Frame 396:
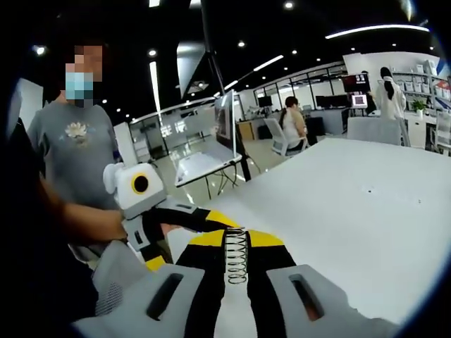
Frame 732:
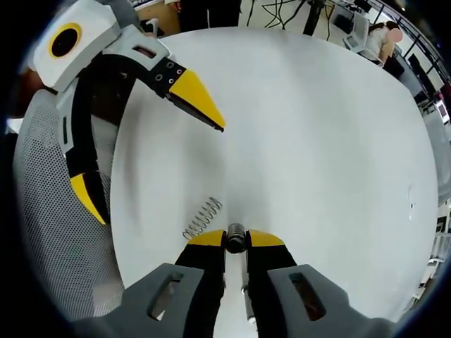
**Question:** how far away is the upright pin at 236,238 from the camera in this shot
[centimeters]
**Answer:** 10.0 cm.

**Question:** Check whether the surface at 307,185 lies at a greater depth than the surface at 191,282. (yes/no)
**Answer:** Yes.

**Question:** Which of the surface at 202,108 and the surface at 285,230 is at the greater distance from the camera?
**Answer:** The surface at 285,230.

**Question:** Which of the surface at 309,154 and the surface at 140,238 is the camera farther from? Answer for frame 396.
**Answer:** The surface at 309,154.

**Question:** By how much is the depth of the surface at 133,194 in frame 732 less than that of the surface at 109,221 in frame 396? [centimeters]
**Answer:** 5.7 cm.

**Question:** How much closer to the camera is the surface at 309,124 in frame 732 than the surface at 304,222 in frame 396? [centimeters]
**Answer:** 17.5 cm.

